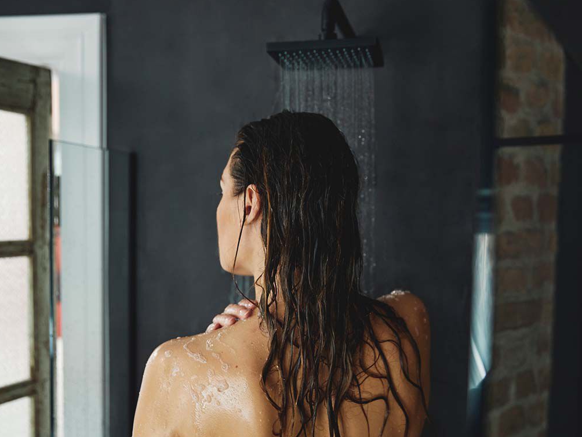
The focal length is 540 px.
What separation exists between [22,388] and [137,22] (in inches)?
44.2

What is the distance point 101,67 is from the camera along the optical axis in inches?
64.9

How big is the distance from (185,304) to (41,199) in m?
0.51

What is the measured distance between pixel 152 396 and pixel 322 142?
522 mm

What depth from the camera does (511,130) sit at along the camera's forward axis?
975 mm

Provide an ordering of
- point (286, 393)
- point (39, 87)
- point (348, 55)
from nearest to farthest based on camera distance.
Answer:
point (286, 393)
point (348, 55)
point (39, 87)

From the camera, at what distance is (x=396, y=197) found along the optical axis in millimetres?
1498

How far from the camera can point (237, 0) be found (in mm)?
1594

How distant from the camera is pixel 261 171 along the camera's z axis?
35.9 inches

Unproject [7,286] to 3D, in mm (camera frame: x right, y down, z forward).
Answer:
(-793, 191, 1516)

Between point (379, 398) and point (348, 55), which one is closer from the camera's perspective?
point (379, 398)

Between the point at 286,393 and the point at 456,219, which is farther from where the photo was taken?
the point at 456,219

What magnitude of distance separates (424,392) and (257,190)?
56 cm

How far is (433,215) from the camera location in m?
1.48

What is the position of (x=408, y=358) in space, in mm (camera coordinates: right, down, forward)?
(215, 256, 994)

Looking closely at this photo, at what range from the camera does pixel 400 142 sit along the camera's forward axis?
4.89ft

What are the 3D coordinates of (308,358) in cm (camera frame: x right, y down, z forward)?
(3, 23, 91)

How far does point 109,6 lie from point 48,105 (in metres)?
0.36

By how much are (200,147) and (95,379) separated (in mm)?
746

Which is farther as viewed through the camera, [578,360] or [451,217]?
[451,217]

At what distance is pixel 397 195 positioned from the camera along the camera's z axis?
1.50m

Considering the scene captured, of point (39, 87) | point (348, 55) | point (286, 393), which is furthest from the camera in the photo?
point (39, 87)

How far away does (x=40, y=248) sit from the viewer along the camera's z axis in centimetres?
156
